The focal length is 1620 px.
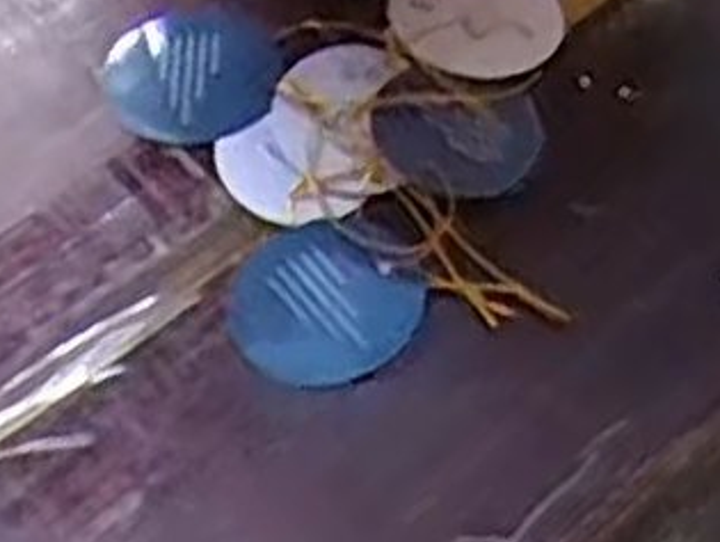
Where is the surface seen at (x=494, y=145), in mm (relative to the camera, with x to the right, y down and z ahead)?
(39, -37, 471)

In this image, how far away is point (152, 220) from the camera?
17.95 inches

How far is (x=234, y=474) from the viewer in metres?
0.414

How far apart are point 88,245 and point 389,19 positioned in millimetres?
120

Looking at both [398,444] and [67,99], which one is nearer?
[398,444]

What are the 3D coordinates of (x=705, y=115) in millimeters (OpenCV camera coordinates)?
(103, -46, 481)

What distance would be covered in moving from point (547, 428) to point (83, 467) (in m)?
0.120

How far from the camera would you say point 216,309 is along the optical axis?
44.1 centimetres

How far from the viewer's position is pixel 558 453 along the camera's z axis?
0.422 meters

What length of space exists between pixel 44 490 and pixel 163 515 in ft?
0.102

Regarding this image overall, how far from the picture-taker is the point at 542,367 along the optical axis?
0.434 m

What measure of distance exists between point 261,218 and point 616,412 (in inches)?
4.41

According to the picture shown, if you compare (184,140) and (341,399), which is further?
(184,140)

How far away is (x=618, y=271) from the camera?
1.471 ft

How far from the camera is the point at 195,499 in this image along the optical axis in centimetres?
41.1

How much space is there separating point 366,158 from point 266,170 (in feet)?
0.095

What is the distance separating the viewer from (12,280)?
0.446 m

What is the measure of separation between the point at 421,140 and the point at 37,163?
0.111m

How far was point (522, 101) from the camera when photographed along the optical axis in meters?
0.476

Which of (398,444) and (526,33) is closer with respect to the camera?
(398,444)

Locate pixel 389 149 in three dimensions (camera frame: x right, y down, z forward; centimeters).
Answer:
(0.9, -3.5, 46.6)
